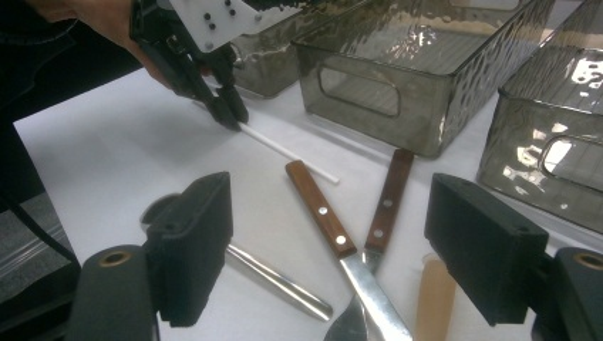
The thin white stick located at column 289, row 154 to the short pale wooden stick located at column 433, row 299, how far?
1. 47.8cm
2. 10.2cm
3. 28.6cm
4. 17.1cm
4. 17.1cm
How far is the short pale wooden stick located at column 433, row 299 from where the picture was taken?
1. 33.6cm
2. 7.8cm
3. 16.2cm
3. 16.2cm
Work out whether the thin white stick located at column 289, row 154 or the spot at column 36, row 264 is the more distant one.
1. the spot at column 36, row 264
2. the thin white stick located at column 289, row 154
1. the spot at column 36, row 264
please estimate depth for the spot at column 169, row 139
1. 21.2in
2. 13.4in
2. 13.4in
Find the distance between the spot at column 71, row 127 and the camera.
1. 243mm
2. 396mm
2. 396mm
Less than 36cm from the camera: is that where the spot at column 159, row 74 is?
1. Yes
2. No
1. Yes
